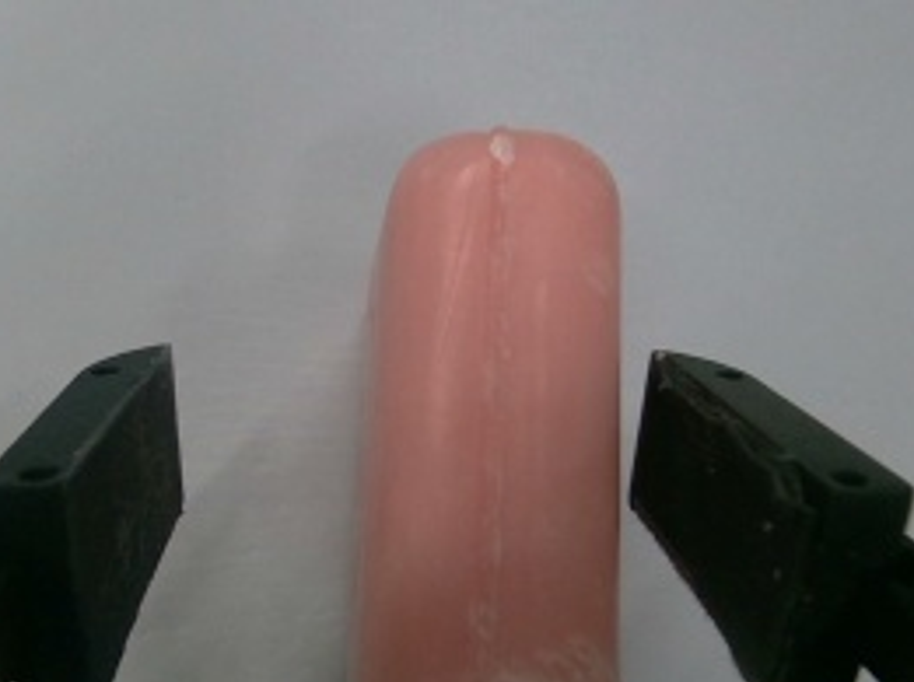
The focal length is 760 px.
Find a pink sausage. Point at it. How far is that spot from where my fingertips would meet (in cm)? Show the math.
Where the fingertips would meet: at (394, 387), depth: about 10.8 cm
Pink sausage: at (488, 610), depth: about 8.2 cm
Forward = object depth - fingertip depth = 8.2 - 10.8 = -2.6 cm
Right of the fingertips: about 0.9 cm
Down from the fingertips: about 2.5 cm
Straight-line distance = sqrt(forward^2 + right^2 + down^2) = sqrt((-2.6)^2 + 0.9^2 + 2.5^2) = 3.7 cm
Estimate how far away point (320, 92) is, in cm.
15.1
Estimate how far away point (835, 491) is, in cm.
6.8
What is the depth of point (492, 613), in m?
0.08
